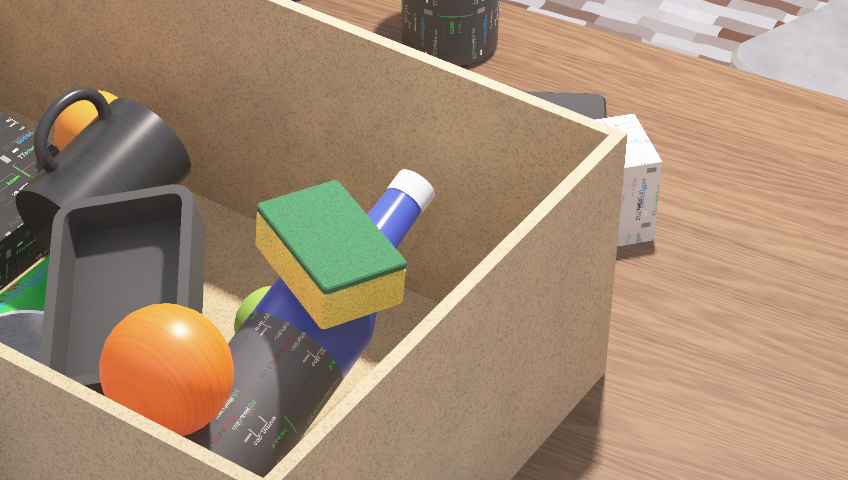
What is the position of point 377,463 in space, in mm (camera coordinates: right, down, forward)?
(-28, 134, 1256)

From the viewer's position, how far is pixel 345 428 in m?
1.20

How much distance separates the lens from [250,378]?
1.34m

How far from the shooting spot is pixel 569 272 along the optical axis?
140.7 cm

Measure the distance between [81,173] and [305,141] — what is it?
180mm

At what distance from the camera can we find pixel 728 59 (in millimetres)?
3252

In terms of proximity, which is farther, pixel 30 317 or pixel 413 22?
pixel 413 22

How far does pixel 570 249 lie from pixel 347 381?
22.6 centimetres

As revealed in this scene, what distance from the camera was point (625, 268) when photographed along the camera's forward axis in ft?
5.36

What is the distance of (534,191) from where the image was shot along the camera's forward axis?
4.823 feet

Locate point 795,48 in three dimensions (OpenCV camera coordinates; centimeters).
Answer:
(43.8, -22.6, 246.8)

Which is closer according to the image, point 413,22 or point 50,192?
point 50,192

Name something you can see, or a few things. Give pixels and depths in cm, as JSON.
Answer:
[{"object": "sponge", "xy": [330, 254], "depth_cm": 134.3}]

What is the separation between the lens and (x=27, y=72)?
5.694 ft

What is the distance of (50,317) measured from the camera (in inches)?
54.67

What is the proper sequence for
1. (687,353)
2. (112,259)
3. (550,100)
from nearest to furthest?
(112,259) < (687,353) < (550,100)

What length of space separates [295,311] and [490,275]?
0.481 feet

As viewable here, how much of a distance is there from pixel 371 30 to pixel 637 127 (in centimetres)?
33.7
